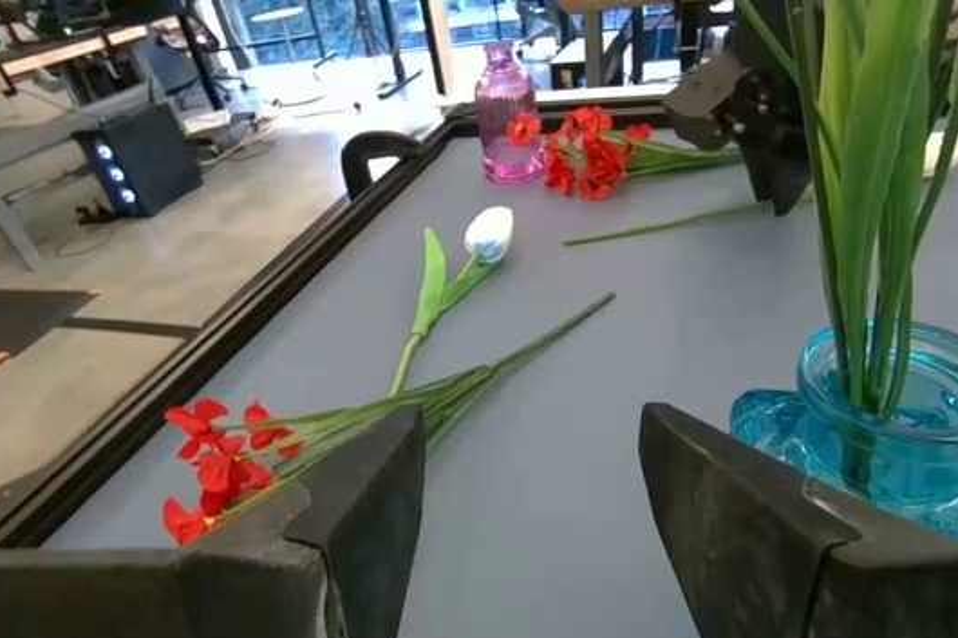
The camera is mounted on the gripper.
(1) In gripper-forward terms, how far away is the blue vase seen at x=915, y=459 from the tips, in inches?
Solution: 0.7 inches more.
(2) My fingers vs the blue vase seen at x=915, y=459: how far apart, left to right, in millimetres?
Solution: Maybe 90 millimetres to the right.
